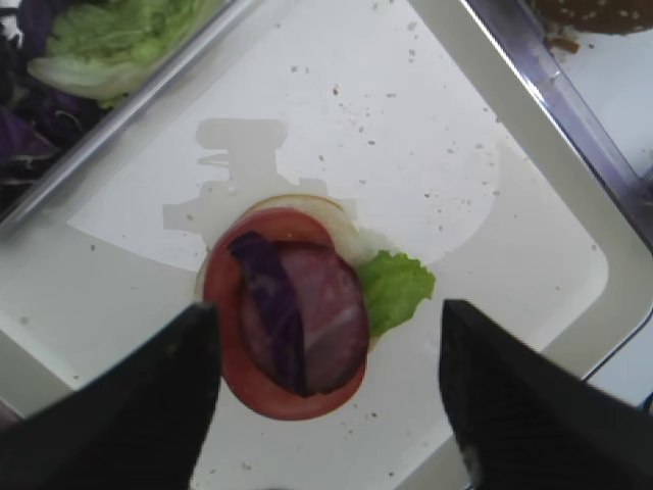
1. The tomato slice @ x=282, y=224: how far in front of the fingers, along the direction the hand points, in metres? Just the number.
0.091
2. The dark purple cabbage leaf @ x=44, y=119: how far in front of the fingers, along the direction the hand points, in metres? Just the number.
0.097
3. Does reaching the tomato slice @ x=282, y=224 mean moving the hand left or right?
left
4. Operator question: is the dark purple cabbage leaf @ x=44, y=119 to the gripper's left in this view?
yes
